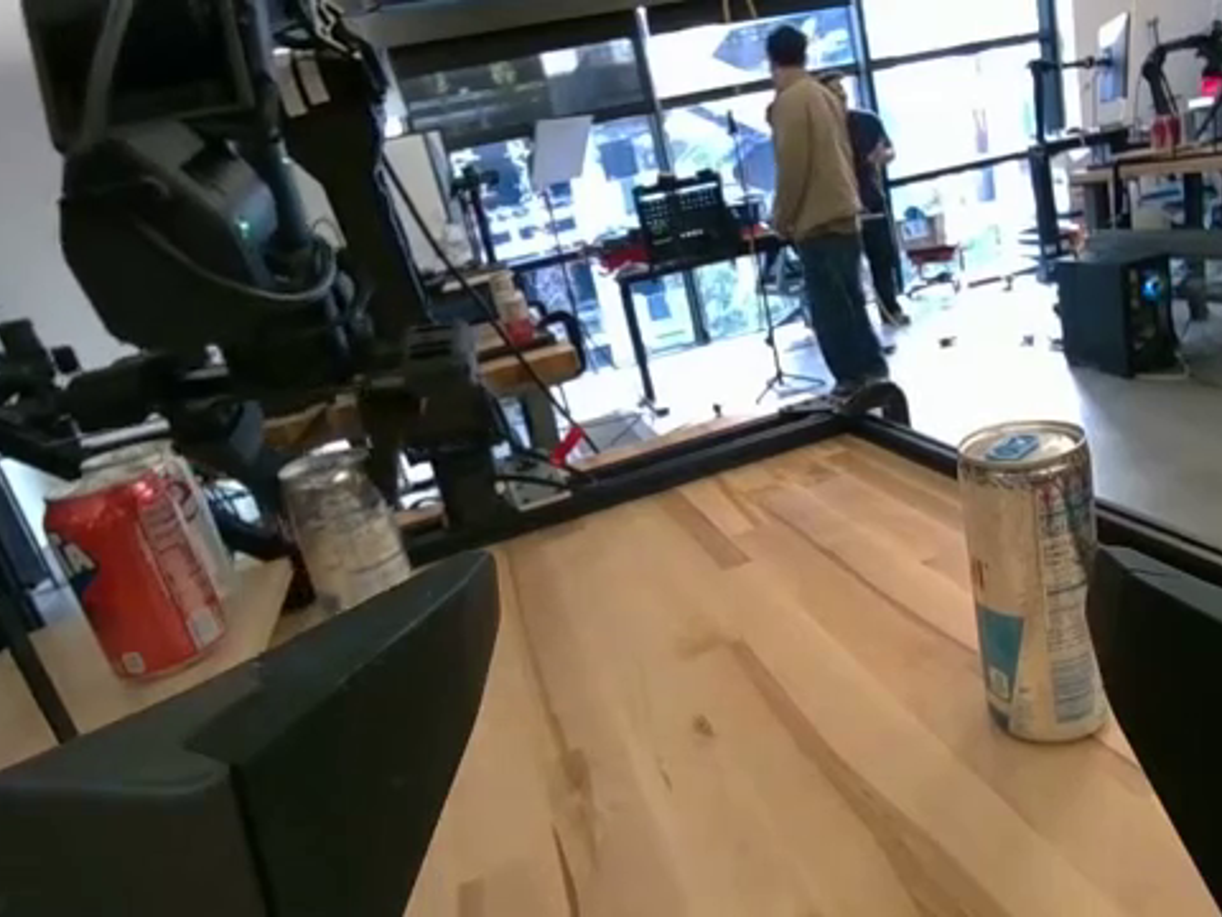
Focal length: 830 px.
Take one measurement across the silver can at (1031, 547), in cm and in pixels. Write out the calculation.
Physical size ≈ 13.8 cm
Opposite edges: (1022, 425), (1046, 740)
Apparent size = √((1046 − 1022)² + (740 − 425)²) = 316 px
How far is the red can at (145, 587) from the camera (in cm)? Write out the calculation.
Physical size ≈ 12.6 cm
Opposite edges: (92, 475), (183, 666)
Apparent size = √((183 − 92)² + (666 − 475)²) = 212 px
Depth = focal length × physical size / apparent size = 830 × 12.6 / 212 = 49.3 cm
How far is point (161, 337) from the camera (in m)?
0.310
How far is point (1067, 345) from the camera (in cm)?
357.3
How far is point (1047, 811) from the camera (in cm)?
33.0
